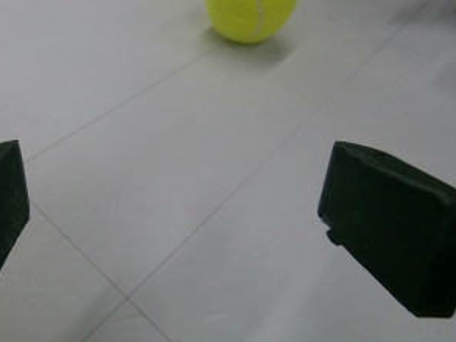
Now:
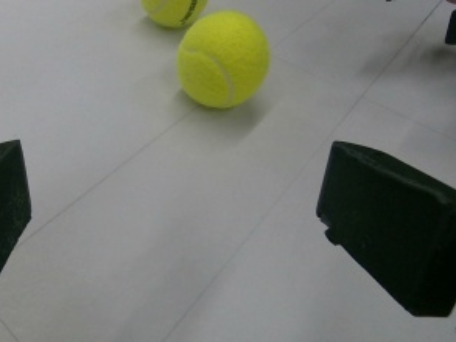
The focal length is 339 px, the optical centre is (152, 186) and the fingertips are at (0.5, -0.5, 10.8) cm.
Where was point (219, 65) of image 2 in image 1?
out of view
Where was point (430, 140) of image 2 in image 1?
out of view
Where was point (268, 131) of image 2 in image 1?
[295, 64]
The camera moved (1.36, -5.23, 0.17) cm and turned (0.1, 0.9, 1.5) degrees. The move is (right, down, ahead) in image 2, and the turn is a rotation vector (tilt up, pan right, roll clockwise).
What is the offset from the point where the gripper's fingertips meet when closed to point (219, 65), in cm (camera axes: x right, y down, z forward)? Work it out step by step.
Same point in image 1: out of view, so can't triangulate
Depth by eye ≈ 22.0 cm
Right of the camera = (x − centre x) × depth / focal length = (219 − 152) × 22.0 / 339 = 4.3 cm
Down from the camera = (y − centre y) × depth / focal length = (65 − 186) × 22.0 / 339 = -7.9 cm
From the fingertips = (right, down, depth) − fingertips = (4.3, -7.9, 22.0) − (0.5, -0.5, 10.8) = (3.8, -7.4, 11.2) cm
Between the fingers? no
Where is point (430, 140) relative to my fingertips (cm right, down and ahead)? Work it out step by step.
Same point in image 1: out of view, so can't triangulate
Depth by eye ≈ 25.6 cm
Right of the camera ≈ 21.3 cm
Down from the camera ≈ -3.5 cm
From the fingertips = (right, down, depth) − fingertips = (21.3, -3.5, 25.6) − (0.5, -0.5, 10.8) = (20.8, -3.0, 14.8) cm
Between the fingers? no
